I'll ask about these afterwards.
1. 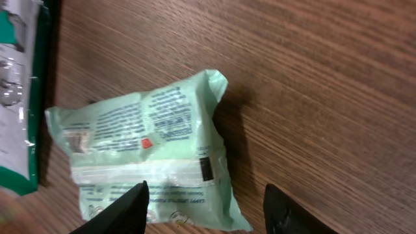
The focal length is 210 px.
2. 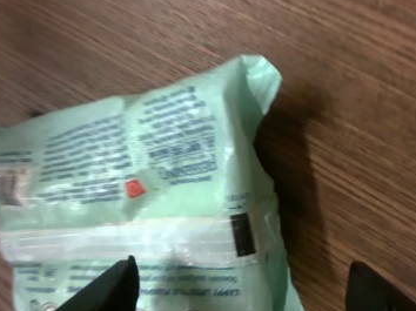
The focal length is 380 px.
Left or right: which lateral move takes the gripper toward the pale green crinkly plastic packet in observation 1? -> left
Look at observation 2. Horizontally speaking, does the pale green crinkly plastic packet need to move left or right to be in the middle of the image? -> right
